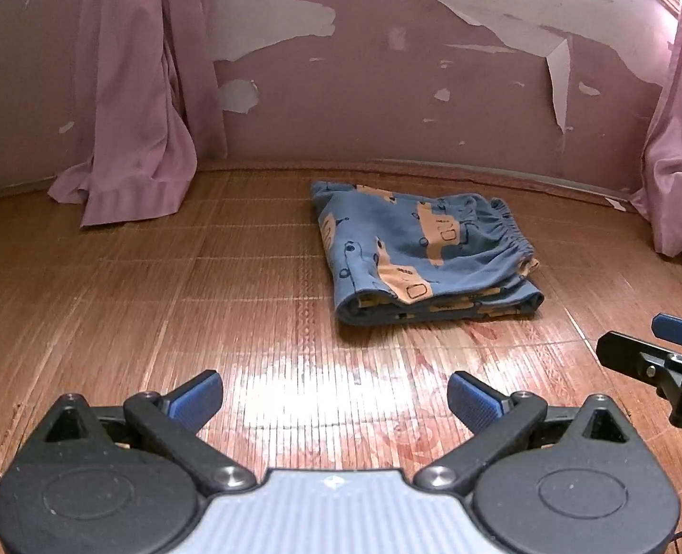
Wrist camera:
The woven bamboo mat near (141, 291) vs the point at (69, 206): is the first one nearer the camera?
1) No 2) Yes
2

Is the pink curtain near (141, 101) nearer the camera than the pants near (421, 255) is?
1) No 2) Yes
1

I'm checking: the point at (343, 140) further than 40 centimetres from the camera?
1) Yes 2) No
1

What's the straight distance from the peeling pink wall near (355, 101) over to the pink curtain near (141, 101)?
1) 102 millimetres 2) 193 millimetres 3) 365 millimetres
3

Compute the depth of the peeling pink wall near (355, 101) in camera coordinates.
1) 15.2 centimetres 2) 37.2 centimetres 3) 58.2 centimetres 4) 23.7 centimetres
3

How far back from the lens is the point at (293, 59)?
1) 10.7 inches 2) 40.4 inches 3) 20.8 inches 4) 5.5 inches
3

